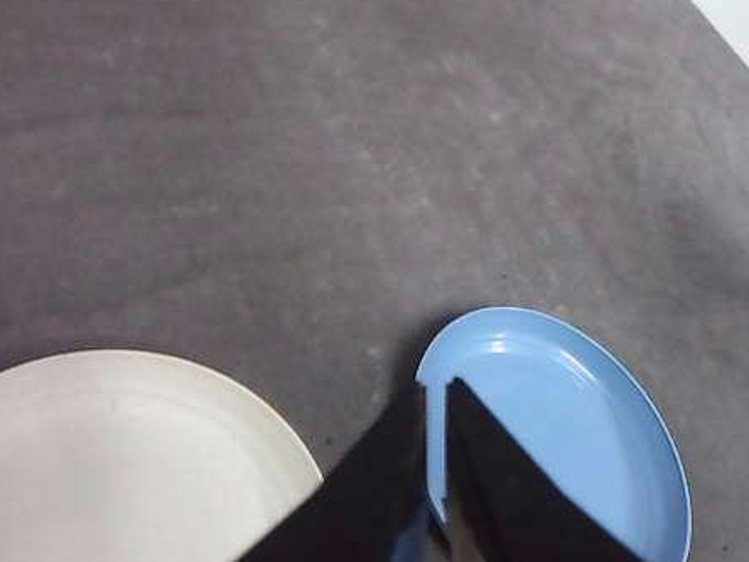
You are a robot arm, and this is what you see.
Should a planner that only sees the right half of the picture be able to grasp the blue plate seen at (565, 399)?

Yes.

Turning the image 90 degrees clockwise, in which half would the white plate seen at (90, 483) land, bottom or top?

Top.

